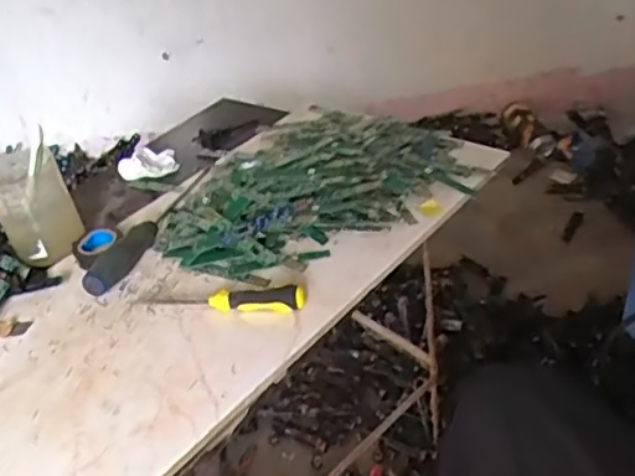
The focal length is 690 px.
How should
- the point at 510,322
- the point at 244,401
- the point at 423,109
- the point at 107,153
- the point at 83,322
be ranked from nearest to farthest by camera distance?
1. the point at 244,401
2. the point at 83,322
3. the point at 510,322
4. the point at 423,109
5. the point at 107,153

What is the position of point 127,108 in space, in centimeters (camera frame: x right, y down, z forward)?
(-41.3, -28.1, 149.6)

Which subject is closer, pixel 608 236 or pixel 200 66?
pixel 608 236

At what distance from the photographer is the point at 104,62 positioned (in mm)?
1451

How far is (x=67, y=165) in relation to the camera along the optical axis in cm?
152.0

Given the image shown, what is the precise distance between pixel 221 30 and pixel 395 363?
0.805m

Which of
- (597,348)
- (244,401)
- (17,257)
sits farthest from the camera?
(597,348)

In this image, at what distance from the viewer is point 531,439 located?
467 mm

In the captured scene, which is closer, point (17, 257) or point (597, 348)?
point (17, 257)

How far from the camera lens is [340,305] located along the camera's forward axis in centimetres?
58.7

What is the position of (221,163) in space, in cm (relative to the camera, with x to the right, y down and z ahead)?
(-11.2, -8.8, 80.8)

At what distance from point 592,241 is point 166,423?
34.62 inches

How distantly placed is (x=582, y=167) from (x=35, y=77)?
1.108 m

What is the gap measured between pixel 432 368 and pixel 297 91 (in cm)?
77.5

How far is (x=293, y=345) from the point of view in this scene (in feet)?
1.850

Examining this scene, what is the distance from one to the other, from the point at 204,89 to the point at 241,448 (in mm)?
808

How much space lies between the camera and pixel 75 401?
54.3 centimetres

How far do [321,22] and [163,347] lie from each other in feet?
3.116

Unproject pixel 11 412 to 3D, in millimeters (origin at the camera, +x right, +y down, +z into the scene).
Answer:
(-240, 137, 540)

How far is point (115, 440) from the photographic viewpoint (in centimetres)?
51.0

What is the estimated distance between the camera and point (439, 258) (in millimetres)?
1215

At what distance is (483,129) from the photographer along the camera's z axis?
1.351 meters
